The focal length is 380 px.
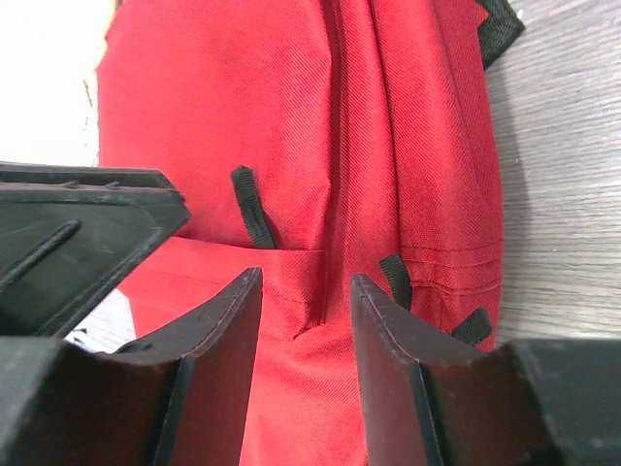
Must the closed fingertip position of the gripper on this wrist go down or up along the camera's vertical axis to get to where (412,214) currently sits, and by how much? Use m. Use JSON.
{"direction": "up", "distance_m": 0.026}

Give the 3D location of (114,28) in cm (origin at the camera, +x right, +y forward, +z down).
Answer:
(-14.8, 28.2, -15.3)

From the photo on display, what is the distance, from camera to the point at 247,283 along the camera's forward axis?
0.409 feet

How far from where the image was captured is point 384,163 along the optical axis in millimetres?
173

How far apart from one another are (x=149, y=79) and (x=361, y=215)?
0.561 ft

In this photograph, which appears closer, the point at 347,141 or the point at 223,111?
the point at 347,141

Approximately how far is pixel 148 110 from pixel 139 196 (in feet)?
0.479

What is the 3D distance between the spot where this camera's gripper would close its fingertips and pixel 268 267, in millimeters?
39

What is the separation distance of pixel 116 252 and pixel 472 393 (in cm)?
12.2

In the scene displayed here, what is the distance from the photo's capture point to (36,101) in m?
0.693

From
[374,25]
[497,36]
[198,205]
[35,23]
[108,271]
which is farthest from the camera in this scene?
[35,23]

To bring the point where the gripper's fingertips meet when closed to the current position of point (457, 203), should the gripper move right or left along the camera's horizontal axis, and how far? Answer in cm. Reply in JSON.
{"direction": "right", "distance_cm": 6.1}

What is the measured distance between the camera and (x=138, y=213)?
0.131 m

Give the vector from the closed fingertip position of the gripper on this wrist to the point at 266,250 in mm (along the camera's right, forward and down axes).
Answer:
(-19, 34, -9)

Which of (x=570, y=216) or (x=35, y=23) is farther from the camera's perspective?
(x=35, y=23)

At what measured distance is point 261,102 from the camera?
190mm

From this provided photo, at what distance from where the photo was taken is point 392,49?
163 mm

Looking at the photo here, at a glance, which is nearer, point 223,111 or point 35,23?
point 223,111

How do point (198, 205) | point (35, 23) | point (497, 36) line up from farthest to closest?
point (35, 23) > point (198, 205) > point (497, 36)

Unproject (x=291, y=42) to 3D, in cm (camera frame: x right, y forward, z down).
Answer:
(-0.9, 17.5, -8.8)

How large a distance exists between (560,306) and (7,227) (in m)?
0.224

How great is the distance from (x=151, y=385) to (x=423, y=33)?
0.160m

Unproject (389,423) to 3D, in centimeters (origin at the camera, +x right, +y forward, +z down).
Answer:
(1.5, 7.5, 3.8)

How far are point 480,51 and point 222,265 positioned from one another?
174mm

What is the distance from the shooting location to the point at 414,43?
0.511ft

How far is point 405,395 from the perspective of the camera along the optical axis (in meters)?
0.062

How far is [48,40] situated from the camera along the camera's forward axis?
707 mm
